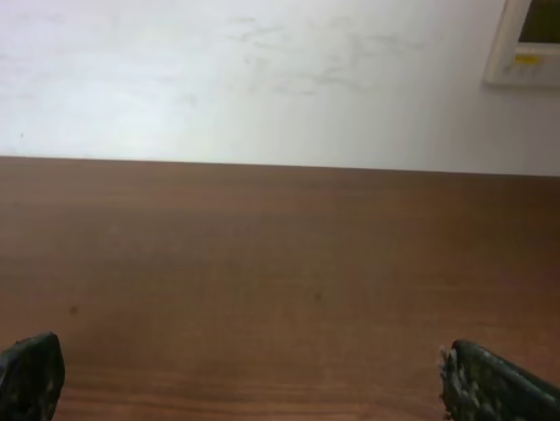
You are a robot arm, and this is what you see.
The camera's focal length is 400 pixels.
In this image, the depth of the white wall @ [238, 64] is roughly 55.4 centimeters.
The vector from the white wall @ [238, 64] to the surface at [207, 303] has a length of 35.3 centimeters.
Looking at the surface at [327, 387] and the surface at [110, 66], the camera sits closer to the surface at [327, 387].
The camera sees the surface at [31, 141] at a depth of 59.1 centimeters.
